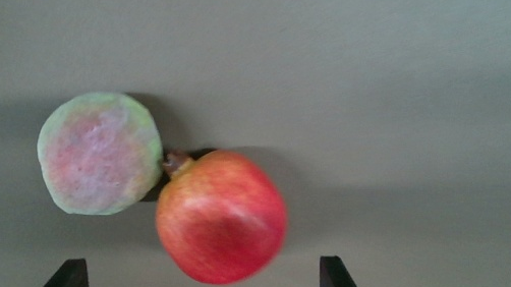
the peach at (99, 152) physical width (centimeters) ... 7.1
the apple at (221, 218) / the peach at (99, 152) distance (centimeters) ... 7.7
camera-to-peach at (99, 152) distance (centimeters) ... 21.8
